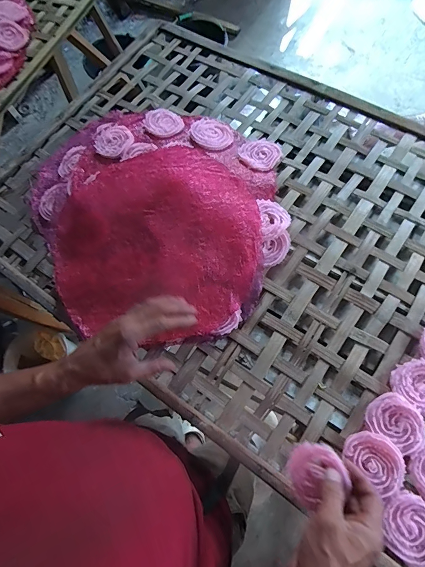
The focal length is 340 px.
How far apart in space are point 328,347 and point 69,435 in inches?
13.91

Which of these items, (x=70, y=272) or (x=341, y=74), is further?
(x=341, y=74)

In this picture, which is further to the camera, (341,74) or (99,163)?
(341,74)

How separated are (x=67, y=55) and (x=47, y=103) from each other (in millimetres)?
278

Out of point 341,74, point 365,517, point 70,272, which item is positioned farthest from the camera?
point 341,74

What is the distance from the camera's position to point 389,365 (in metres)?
0.475

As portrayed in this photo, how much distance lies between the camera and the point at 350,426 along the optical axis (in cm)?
46.0

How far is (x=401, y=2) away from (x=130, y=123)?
1954mm

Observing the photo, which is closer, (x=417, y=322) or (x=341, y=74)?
(x=417, y=322)

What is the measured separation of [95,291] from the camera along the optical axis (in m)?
0.546

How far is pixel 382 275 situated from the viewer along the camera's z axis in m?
0.517

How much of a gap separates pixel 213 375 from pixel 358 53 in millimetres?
1945

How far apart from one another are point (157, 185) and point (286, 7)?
1907mm

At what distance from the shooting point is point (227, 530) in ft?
1.629

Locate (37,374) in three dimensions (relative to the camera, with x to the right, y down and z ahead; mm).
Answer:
(-213, 110, 411)

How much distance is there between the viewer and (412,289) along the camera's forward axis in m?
0.505

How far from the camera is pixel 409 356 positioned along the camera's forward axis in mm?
474

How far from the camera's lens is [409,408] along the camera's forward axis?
0.442m

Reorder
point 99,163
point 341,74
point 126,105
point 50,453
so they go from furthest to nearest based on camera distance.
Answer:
point 341,74 → point 126,105 → point 99,163 → point 50,453

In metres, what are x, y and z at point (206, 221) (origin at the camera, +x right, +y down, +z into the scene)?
(-0.010, -0.098, 0.537)

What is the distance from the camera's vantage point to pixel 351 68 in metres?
1.730

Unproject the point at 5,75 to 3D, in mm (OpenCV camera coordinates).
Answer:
(-451, -454, 739)

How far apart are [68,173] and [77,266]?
8.16 inches
